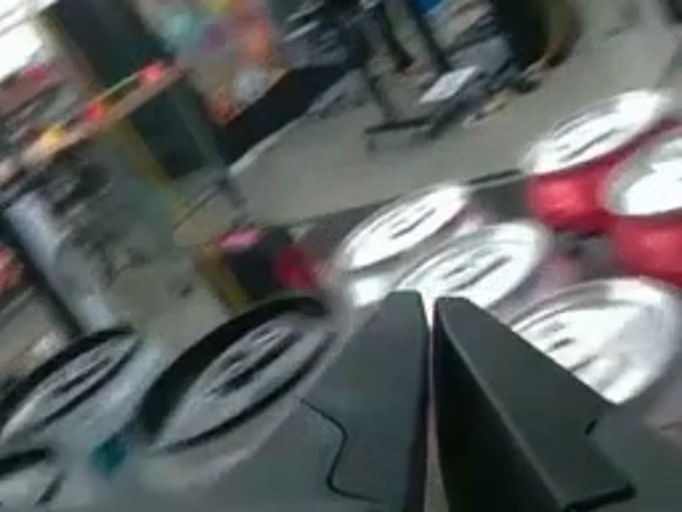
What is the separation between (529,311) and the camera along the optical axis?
21.6 cm

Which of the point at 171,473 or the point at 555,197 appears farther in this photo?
the point at 555,197

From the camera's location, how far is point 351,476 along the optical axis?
6.3 cm

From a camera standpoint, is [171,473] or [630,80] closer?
[171,473]

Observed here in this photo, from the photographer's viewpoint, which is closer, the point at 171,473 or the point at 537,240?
the point at 171,473

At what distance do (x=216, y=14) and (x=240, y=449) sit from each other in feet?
16.854

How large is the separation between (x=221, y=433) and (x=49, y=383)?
105 mm

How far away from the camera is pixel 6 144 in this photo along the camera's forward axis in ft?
11.212

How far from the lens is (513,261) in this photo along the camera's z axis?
0.246 metres

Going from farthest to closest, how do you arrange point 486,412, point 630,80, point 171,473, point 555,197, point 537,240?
1. point 630,80
2. point 555,197
3. point 537,240
4. point 171,473
5. point 486,412

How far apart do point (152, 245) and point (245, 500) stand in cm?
432.8

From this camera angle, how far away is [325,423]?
7.2 centimetres

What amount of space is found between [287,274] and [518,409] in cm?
307.1

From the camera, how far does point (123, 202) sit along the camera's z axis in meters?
4.198

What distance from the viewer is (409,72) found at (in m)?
4.614

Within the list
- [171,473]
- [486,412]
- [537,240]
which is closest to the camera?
[486,412]

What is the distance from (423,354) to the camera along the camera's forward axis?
0.285 ft

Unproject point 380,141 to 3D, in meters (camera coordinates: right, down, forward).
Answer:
(0.217, -0.626, 4.655)

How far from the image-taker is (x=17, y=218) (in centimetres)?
331.5

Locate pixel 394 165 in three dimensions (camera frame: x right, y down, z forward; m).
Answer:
(0.258, -0.444, 4.170)

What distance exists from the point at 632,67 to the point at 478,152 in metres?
0.760

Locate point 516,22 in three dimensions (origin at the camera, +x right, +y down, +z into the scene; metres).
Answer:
(0.870, -1.162, 4.181)

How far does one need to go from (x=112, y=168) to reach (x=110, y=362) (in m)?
4.013
